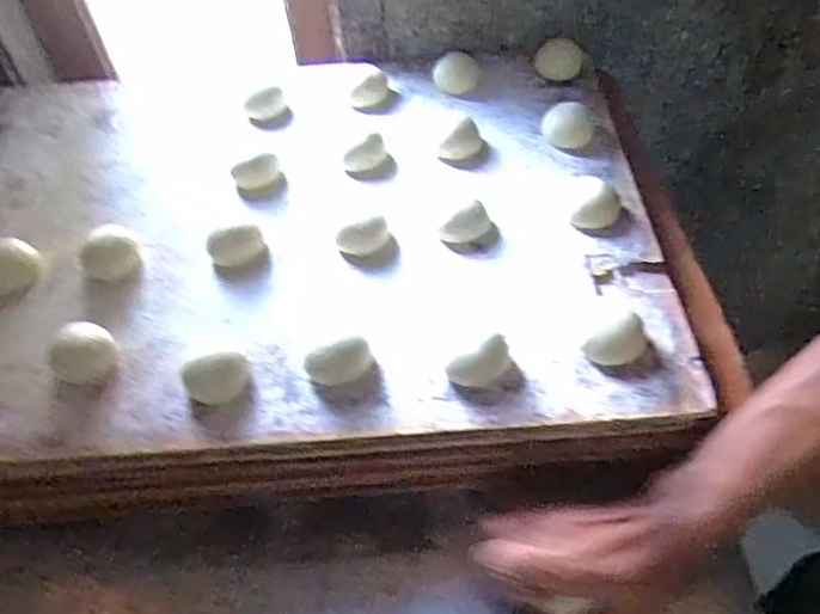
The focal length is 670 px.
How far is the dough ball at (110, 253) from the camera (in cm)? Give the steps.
Endpoints: (79, 254), (140, 254)
Real span ≈ 4.8 cm
Span in pixels = 140 - 79 = 61 px
Distance = focal length * real span / span in pixels = 670 * 4.8 / 61 = 52.7 cm
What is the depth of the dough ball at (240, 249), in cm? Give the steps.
Endpoints: (205, 246), (267, 246)
Real span ≈ 4.8 cm
Span in pixels = 267 - 205 = 62 px
Distance = focal length * real span / span in pixels = 670 * 4.8 / 62 = 51.9 cm
